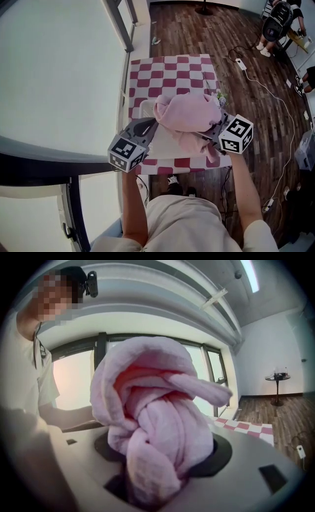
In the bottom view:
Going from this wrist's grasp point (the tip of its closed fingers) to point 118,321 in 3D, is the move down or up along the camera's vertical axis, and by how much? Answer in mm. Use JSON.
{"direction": "up", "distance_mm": 630}

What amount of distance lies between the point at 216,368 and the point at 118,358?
2103 mm

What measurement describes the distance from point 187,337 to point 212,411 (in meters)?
1.537

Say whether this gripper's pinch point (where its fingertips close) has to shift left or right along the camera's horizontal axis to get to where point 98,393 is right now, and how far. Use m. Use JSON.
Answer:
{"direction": "left", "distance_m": 0.065}

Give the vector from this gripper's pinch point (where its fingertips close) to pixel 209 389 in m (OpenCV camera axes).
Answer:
(0.064, -0.048, -0.033)

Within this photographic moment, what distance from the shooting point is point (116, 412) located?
0.074 metres

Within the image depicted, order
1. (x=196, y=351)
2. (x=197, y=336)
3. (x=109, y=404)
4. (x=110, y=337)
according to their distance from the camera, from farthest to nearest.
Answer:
(x=196, y=351)
(x=197, y=336)
(x=110, y=337)
(x=109, y=404)

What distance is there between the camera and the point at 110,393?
72 millimetres

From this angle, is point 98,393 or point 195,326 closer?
point 98,393

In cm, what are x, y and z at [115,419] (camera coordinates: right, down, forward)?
(-5.0, 3.9, 7.3)

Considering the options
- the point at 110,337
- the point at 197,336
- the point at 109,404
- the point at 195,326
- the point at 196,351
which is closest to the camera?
the point at 109,404

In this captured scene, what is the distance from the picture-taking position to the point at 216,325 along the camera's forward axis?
3.224 ft

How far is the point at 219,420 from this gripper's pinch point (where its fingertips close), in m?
0.690

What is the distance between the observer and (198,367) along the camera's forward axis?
1.251m

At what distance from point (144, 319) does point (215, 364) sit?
6.047 ft

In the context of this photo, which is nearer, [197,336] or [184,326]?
[184,326]

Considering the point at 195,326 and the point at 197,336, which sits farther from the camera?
the point at 197,336

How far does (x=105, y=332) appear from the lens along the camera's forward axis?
55.9 centimetres

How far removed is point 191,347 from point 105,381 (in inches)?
58.28

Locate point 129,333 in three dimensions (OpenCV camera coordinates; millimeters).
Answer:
(-338, -587, 705)

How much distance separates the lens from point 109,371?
70mm

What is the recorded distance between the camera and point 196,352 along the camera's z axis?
126.1 centimetres

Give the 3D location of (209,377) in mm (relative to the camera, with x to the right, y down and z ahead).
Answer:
(994, -161, 1290)

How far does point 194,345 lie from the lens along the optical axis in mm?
1200

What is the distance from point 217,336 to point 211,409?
151.9 cm

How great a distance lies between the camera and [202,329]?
0.883m

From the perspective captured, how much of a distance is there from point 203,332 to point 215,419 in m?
1.166
